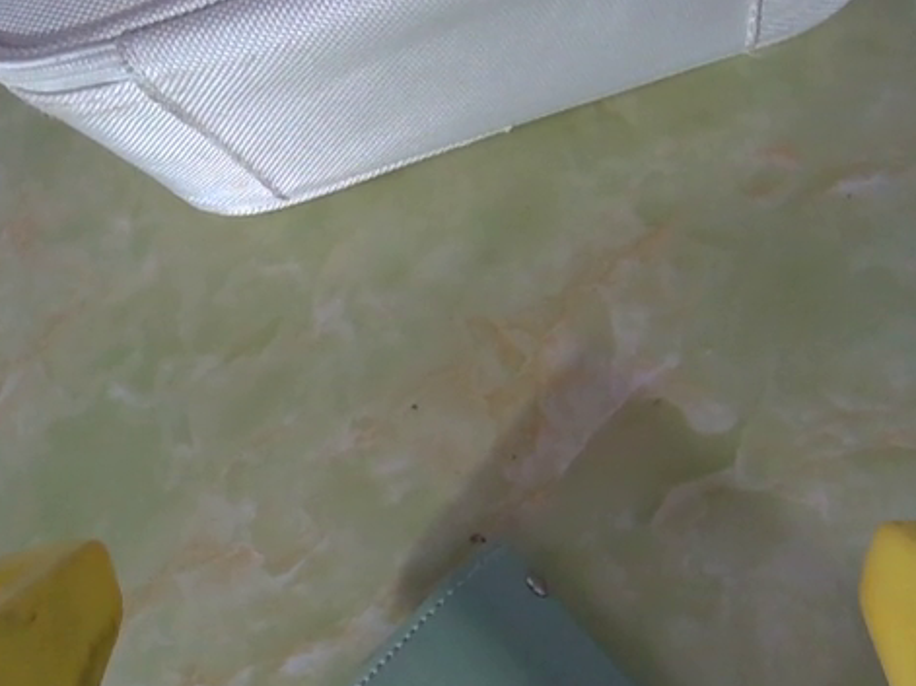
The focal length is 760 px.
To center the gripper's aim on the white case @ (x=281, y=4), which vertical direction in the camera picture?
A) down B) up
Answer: B) up
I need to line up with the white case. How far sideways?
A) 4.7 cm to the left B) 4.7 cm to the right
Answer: A) 4.7 cm to the left
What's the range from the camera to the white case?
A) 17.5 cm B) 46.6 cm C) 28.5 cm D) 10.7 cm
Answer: A) 17.5 cm
